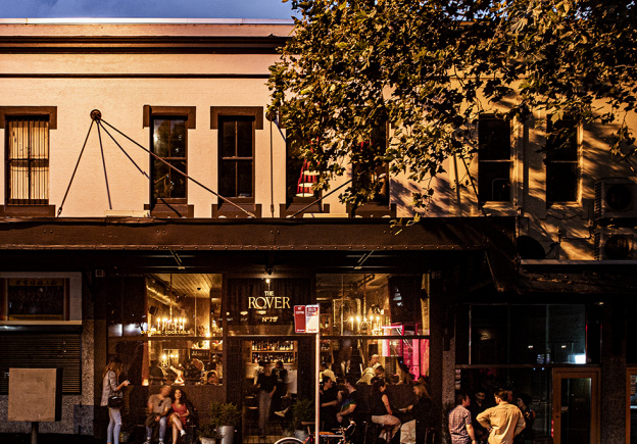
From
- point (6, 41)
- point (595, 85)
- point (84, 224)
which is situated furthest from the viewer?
point (6, 41)

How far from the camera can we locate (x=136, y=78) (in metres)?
15.1

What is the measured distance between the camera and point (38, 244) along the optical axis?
1260 cm

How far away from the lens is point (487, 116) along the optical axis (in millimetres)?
15081

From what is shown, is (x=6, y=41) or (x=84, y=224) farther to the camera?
(x=6, y=41)

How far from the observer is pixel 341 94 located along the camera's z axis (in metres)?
11.9

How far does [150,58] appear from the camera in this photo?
15184 mm

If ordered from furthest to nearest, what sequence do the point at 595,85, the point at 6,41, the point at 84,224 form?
the point at 6,41
the point at 84,224
the point at 595,85

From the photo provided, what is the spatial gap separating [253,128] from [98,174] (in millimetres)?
3439

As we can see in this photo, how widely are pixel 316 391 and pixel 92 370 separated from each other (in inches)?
218

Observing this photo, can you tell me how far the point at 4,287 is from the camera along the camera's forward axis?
14.9 meters

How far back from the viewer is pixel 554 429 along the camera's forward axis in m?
14.4

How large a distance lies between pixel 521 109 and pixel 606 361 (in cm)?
626

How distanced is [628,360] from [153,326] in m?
9.64

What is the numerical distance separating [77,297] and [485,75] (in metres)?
9.69

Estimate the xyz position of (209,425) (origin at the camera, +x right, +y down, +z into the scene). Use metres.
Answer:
(-2.17, 4.05, 14.15)

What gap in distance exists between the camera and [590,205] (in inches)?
591

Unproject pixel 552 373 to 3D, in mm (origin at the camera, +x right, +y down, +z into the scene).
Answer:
(4627, 2993, 14481)

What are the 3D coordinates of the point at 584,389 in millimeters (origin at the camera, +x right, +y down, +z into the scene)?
(5282, 3335, 14601)

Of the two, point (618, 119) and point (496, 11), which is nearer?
point (496, 11)

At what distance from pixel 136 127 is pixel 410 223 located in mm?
6428

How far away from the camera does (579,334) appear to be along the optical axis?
14.8 metres
